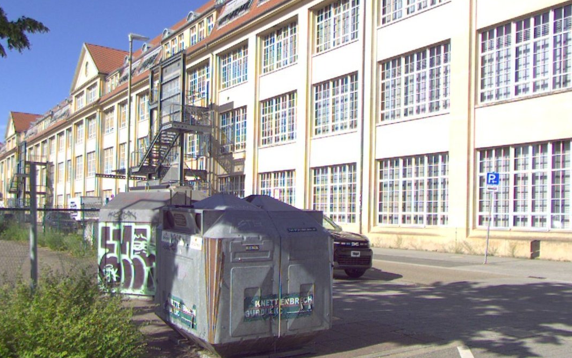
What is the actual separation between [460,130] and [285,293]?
22142mm

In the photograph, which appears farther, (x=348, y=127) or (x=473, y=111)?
(x=348, y=127)

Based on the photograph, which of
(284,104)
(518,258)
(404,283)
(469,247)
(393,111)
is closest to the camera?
(404,283)

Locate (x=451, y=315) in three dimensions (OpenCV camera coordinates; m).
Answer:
(2.44, 1.96, 8.12)

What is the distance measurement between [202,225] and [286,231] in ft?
2.85

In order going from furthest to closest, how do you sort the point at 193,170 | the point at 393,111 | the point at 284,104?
the point at 193,170 → the point at 284,104 → the point at 393,111

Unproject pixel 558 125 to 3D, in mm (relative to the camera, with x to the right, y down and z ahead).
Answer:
(10783, -2024, 22712)

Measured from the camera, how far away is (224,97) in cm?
4394

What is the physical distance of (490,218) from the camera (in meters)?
25.0

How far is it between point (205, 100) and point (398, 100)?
20.9m

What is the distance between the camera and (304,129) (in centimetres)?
3541

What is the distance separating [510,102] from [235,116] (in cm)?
2375

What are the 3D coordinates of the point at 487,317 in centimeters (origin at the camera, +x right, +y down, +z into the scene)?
(296, 199, 815)

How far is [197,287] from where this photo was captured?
16.3 feet

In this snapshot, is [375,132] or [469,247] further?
[375,132]

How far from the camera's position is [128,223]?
8756 mm

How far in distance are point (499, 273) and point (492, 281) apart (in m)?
1.97

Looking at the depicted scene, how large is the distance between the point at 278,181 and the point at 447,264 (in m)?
20.4

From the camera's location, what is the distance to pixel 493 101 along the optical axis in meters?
25.0

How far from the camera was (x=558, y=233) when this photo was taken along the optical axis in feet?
72.5

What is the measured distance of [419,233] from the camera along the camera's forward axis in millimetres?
27071

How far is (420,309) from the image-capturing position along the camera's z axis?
27.5 feet
